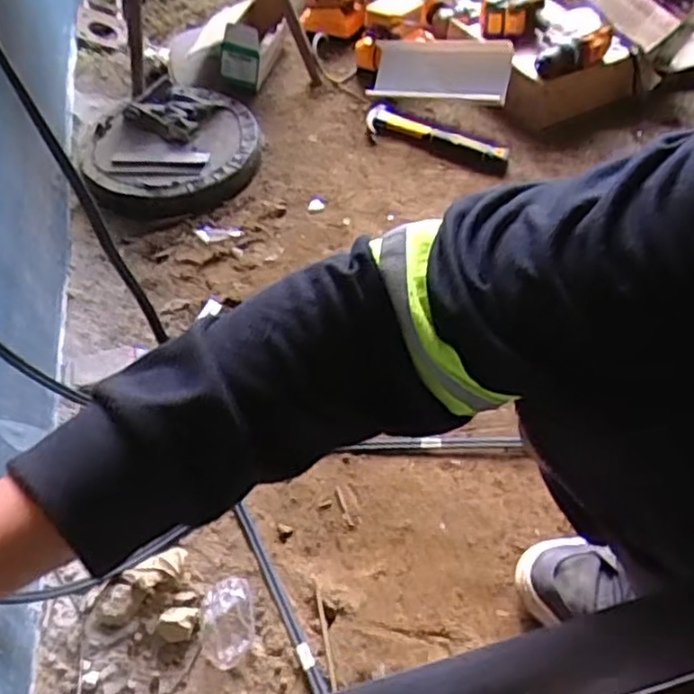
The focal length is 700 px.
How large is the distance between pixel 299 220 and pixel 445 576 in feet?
1.94

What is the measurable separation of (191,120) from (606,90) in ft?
2.33

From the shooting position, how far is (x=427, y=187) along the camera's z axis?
1.11 metres

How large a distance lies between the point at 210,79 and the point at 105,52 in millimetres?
305

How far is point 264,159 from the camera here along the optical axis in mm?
1179

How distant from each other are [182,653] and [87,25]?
1.25 m

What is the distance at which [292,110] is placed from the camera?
1.24 meters

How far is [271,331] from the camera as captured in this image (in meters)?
0.34

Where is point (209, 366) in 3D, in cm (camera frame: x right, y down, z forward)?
(-6.4, 0.9, 32.7)

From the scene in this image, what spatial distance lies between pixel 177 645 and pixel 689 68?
127.6cm

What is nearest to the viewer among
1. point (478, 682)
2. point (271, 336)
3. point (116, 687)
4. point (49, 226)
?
point (478, 682)

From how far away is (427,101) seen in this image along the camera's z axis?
1.20m

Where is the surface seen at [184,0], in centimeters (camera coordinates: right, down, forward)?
(-35.0, -74.8, 150.3)

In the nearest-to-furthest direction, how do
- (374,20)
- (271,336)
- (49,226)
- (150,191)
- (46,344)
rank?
(271,336) < (46,344) < (49,226) < (150,191) < (374,20)

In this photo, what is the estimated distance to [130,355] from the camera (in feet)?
3.06

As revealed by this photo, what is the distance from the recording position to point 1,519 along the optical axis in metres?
0.28

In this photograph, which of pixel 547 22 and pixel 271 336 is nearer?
pixel 271 336

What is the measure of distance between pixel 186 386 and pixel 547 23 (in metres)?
1.11

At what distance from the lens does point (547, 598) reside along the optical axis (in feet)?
2.12

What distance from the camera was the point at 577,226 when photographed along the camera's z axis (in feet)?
0.97

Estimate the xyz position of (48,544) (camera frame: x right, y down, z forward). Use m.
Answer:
(-0.124, 0.082, 0.289)

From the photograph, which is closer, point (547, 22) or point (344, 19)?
point (547, 22)
